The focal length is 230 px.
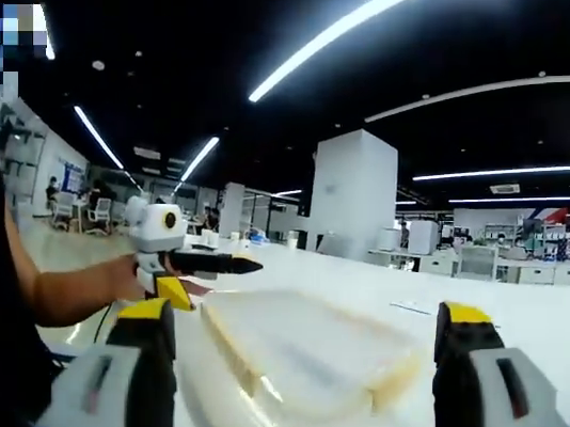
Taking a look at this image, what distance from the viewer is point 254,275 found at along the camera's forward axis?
27.30 inches

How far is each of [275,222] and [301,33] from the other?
3892 mm

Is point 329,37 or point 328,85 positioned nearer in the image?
point 329,37

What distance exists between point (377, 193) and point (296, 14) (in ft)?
8.916

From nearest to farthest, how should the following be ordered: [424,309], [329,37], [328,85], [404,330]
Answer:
1. [404,330]
2. [424,309]
3. [329,37]
4. [328,85]

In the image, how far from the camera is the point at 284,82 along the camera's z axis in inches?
102.70

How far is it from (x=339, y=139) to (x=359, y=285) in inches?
131.02

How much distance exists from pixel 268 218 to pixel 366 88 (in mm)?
3448

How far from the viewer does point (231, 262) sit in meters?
0.315

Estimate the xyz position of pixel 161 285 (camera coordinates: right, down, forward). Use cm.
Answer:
(-11.8, 6.9, 18.4)

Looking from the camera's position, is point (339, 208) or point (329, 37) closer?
point (329, 37)

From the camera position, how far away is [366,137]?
323.4cm

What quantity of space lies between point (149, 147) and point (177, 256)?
6315mm

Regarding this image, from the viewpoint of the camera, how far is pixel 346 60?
199.9 cm

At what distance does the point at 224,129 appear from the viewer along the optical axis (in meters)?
4.089

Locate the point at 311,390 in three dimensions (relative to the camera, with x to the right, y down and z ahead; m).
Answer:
(0.022, 0.178, 0.174)

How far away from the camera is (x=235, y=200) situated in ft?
18.016

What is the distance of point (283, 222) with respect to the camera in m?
4.867

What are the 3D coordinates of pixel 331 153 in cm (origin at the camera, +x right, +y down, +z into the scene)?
(78.3, -102.7, 368.5)

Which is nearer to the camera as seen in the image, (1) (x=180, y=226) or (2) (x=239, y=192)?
(1) (x=180, y=226)

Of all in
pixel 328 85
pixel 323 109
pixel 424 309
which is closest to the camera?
pixel 424 309

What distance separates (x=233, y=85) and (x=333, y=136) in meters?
1.900

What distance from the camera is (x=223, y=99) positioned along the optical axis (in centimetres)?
314.2
